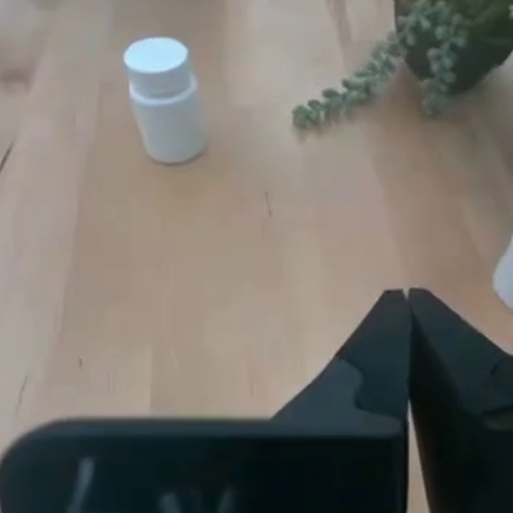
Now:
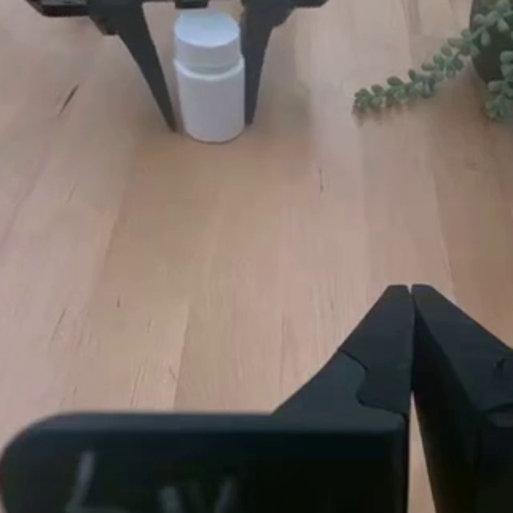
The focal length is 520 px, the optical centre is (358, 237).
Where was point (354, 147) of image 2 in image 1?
[298, 164]
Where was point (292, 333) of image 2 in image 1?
[257, 360]
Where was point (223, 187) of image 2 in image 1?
[172, 224]
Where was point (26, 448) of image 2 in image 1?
on the gripper
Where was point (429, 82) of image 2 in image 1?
[364, 88]
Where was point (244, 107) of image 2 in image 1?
moved
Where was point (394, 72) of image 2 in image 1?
[329, 84]
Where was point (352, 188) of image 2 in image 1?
[301, 206]
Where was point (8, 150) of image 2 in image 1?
out of view
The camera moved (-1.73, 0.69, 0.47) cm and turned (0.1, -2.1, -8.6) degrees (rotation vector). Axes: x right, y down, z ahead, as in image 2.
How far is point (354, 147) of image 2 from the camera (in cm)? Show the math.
Same point in image 1: (298, 164)
Lens distortion: small
With the camera's turn undone = (298, 164) rotated by (-0.1, 2.1, 8.6) degrees = (329, 158)
Shift in x = 329 - 354 = -25 px
Pixels from centre = 329 - 358 = -29 px
Depth = (focal length * move right - pixels from centre * move ahead) / shift = (520 * (-1.73) - (-29) * 0.47) / (-25) = (-899.6 - (-13.63)) / (-25) = -885.97 / (-25) = 35.4 cm
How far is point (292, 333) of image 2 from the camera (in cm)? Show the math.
Same point in image 1: (257, 360)
Lens distortion: small
With the camera's turn undone = (257, 360) rotated by (-0.1, 2.1, 8.6) degrees = (259, 345)
Shift in x = 259 - 292 = -33 px
Pixels from centre = 259 - 358 = -99 px
Depth = (focal length * move right - pixels from centre * move ahead) / shift = (520 * (-1.73) - (-99) * 0.47) / (-33) = (-899.6 - (-46.53)) / (-33) = -853.07 / (-33) = 25.9 cm
